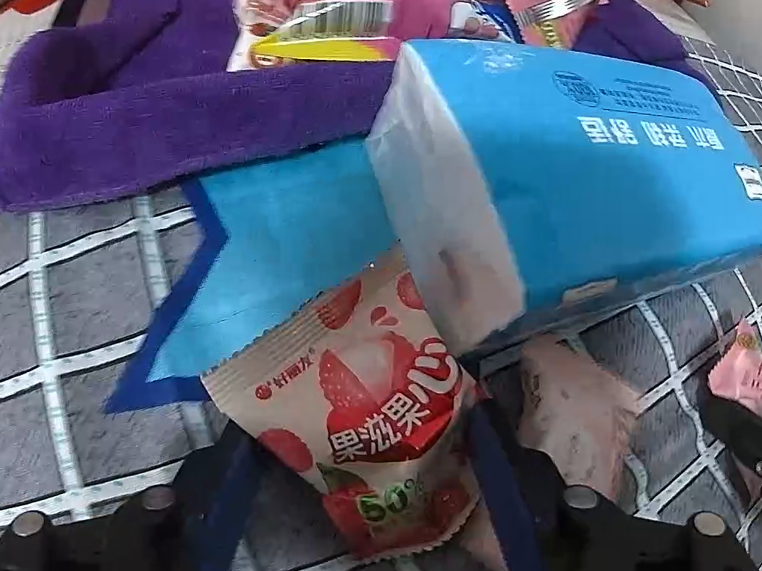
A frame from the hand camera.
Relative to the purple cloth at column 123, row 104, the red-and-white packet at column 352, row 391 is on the right in the image.
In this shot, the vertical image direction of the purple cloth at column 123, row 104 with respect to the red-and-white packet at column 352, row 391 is up.
